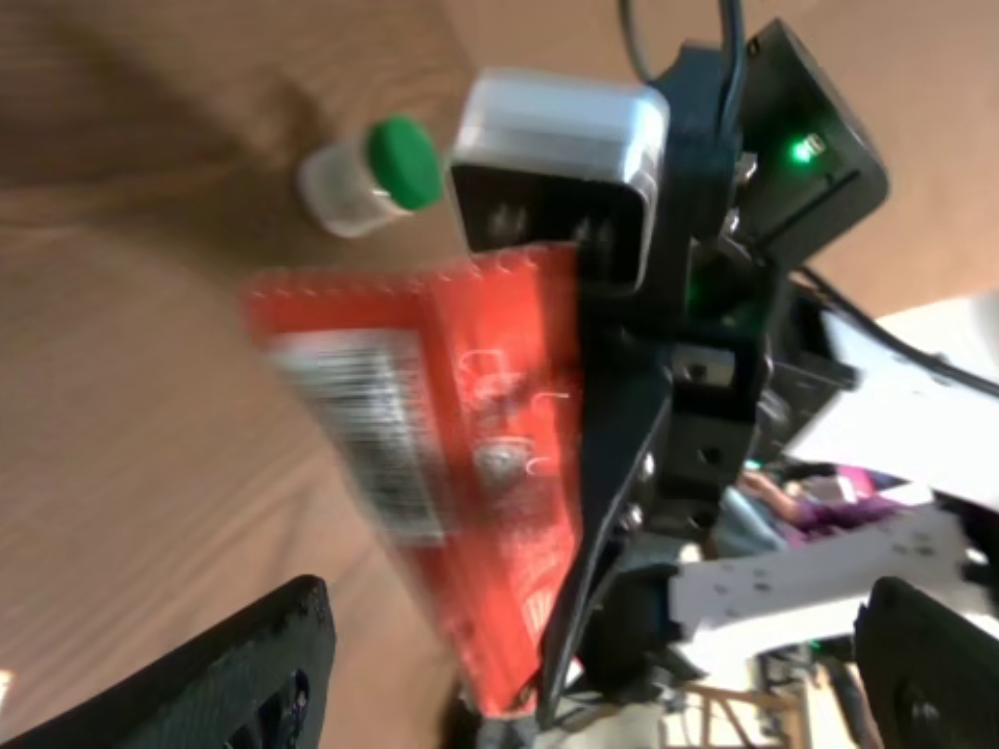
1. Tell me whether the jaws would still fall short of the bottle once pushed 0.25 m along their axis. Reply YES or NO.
YES.
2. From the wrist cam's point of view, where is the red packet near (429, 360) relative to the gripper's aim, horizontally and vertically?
0.017 m to the left and 0.040 m up.
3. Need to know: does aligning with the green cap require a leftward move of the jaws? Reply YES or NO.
YES.
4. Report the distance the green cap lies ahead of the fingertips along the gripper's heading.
0.426 m.
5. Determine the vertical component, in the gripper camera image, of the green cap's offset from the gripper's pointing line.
0.006 m up.
